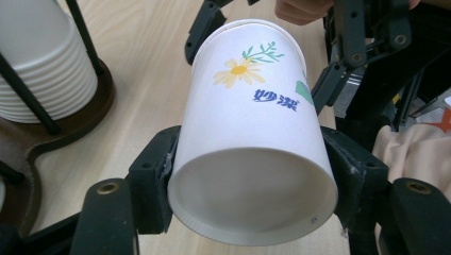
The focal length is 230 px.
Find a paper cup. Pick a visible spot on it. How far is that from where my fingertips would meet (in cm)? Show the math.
Where the fingertips would meet: pixel (245, 142), depth ≈ 11.4 cm
Paper cup: pixel (252, 192), depth ≈ 6.5 cm
Forward = object depth - fingertip depth = 6.5 - 11.4 = -4.9 cm
Right of the fingertips ≈ -0.2 cm
Down from the fingertips ≈ 1.1 cm
Total distance = sqrt(forward^2 + right^2 + down^2) = sqrt((-4.9)^2 + (-0.2)^2 + 1.1^2) = 5.0 cm
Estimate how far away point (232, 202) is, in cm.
6.9
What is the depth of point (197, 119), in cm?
6.9
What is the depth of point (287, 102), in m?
0.067
